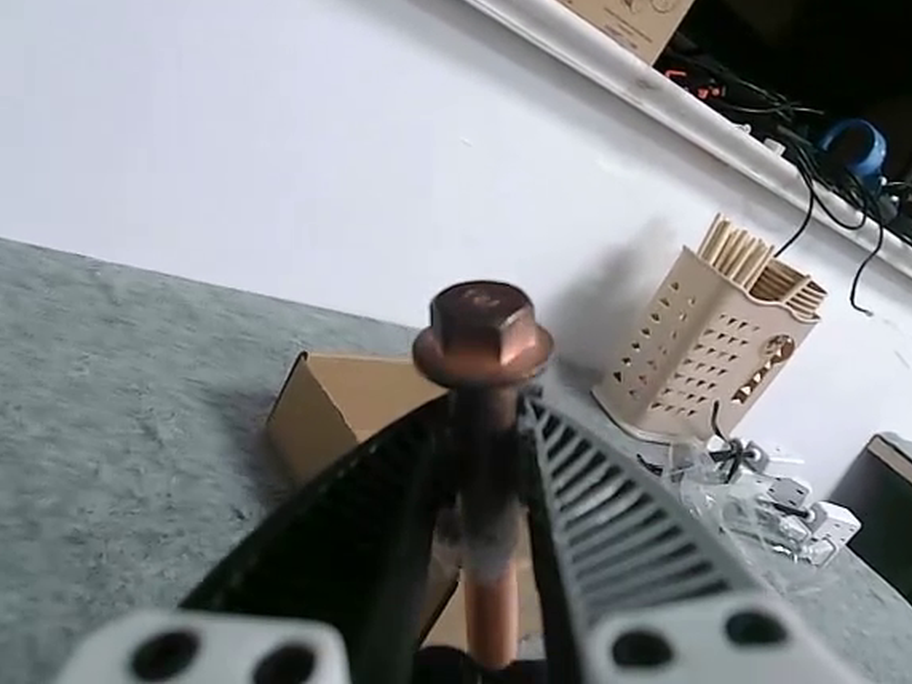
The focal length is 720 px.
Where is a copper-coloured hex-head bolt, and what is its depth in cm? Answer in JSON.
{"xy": [483, 341], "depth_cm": 9.8}
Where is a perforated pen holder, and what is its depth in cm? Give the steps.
Pixel: (706, 344)
Opposite edges: (647, 440), (746, 292)
Apparent span = sqrt((746 - 647)^2 + (440 - 292)^2) = 178 px
Physical span ≈ 15.4 cm
Distance from the camera = focal length * physical span / apparent span = 720 * 15.4 / 178 = 62.3 cm
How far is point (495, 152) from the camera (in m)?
0.54
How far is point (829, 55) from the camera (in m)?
0.84
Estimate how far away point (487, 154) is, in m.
0.54
